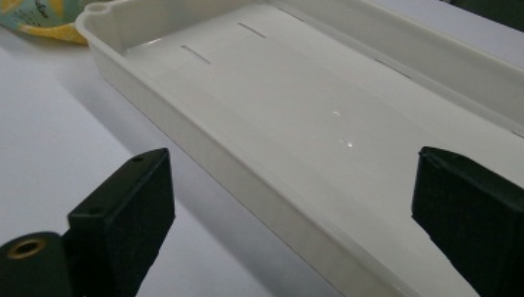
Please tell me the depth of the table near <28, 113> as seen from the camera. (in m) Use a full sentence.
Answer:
From the viewpoint of this photo, the table near <28, 113> is 0.192 m away.
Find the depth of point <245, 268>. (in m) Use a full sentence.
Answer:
The depth of point <245, 268> is 0.145 m.
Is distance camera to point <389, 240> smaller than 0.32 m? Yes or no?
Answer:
Yes.
